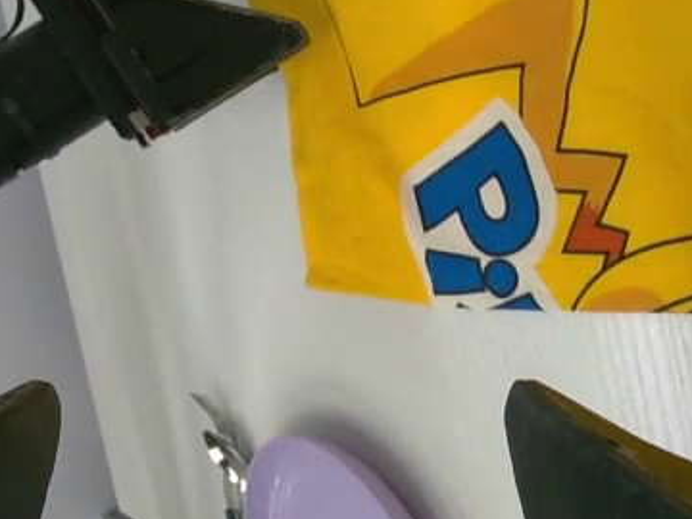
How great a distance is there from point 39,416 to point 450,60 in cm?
24.6

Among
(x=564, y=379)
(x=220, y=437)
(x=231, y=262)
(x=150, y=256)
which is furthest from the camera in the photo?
(x=150, y=256)

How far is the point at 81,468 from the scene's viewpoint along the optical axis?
0.913m

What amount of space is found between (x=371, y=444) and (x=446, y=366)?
0.091 meters

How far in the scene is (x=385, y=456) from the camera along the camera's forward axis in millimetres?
425

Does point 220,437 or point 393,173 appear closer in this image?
point 393,173

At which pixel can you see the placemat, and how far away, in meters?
(646, 33), 0.259 meters

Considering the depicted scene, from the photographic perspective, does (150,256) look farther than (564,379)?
Yes

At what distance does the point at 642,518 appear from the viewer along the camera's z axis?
0.307 ft

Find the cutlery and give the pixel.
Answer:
(237, 514)

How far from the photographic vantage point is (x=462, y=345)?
0.357 meters

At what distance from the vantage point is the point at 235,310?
1.727 feet

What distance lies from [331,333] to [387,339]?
0.049 meters

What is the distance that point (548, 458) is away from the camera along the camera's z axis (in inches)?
5.00

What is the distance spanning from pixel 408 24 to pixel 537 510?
0.257 metres

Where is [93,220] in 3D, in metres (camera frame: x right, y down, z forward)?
(-0.246, -0.038, 0.720)

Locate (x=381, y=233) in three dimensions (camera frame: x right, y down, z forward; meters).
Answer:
(0.018, -0.013, 0.387)

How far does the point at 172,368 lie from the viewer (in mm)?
642

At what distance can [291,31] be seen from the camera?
0.366 m
